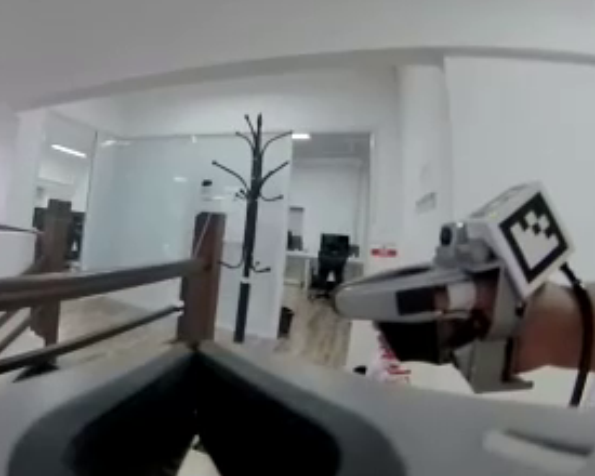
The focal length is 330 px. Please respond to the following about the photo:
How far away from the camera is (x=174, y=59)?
5.865 ft

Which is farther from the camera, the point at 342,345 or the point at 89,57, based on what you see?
the point at 342,345

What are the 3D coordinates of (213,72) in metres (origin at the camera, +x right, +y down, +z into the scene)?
(-0.490, -1.053, 1.845)

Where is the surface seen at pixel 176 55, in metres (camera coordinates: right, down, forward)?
(-0.729, -1.191, 1.788)

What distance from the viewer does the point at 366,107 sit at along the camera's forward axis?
349.4cm

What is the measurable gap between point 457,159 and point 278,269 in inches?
96.98

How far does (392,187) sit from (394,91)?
1.046m

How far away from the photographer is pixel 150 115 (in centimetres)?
382.5

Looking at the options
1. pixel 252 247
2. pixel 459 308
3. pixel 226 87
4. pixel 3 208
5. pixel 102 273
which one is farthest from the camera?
pixel 226 87

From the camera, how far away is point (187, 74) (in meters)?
1.846

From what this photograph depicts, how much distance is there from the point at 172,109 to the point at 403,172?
2.880m

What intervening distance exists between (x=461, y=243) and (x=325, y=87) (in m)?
3.665

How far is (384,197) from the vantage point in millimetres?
3447

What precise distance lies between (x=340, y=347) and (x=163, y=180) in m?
2.970

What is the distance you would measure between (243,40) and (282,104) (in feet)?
6.312

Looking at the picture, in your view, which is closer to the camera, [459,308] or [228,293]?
[459,308]

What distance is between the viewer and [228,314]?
3734mm

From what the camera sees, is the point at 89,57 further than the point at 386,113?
No

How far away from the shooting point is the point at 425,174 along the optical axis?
2.264 meters

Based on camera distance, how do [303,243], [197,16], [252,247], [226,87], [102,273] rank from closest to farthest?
1. [102,273]
2. [252,247]
3. [197,16]
4. [226,87]
5. [303,243]

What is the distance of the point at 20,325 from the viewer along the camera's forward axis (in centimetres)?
186.8

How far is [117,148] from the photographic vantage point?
395.8 centimetres

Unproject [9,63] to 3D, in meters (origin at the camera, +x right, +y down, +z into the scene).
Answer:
(-2.755, -1.717, 2.060)
